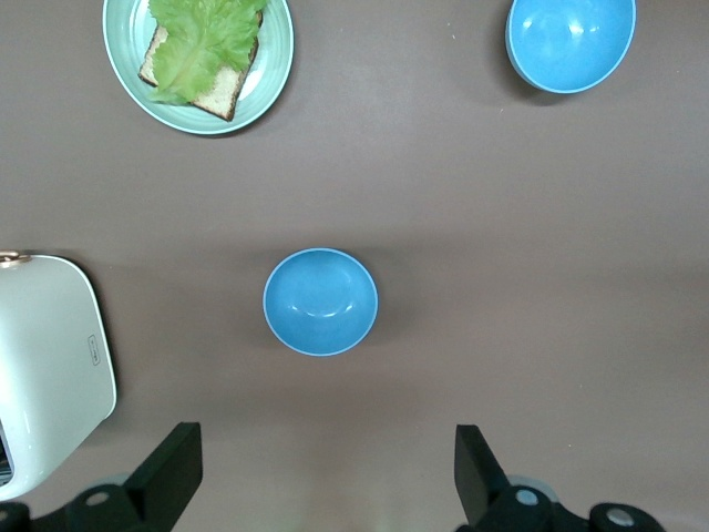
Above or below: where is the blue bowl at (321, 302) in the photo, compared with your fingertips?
Above.
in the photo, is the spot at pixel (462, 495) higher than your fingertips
No.
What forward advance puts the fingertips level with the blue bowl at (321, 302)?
Approximately 0.386 metres.
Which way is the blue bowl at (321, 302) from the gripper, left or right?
Left.
